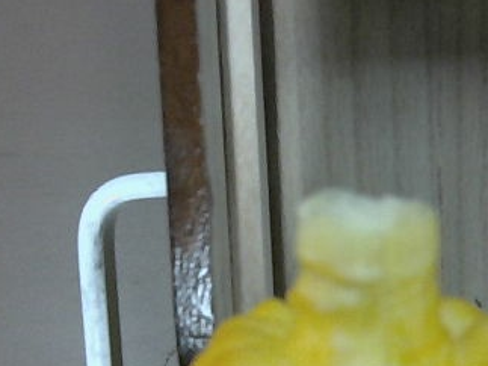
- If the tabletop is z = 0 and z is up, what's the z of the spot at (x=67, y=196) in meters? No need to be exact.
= 0.00
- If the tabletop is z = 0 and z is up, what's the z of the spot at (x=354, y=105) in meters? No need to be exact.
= 0.12
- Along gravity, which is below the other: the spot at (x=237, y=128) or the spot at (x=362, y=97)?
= spot at (x=362, y=97)
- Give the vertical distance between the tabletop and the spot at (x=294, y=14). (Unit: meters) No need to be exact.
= 0.12
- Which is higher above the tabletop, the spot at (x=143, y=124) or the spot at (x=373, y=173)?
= spot at (x=373, y=173)
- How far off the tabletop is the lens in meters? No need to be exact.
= 0.36
